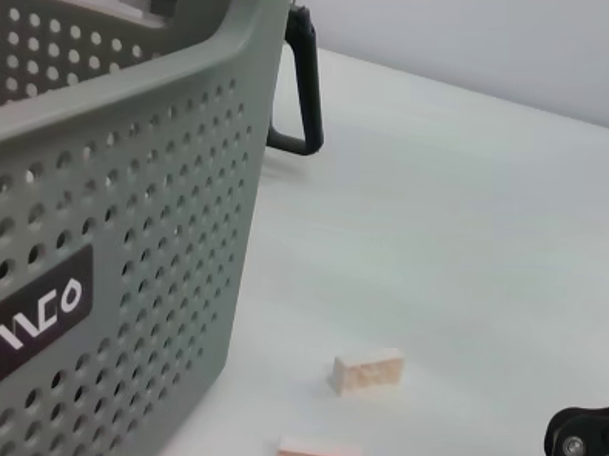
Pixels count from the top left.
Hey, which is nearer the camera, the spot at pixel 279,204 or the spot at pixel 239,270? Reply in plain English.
That's the spot at pixel 239,270.
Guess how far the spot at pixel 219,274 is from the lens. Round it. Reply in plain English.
Depth: 34 centimetres.
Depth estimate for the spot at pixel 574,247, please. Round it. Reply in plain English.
59 centimetres, roughly.
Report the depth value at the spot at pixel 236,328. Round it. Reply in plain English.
Close to 44 centimetres.
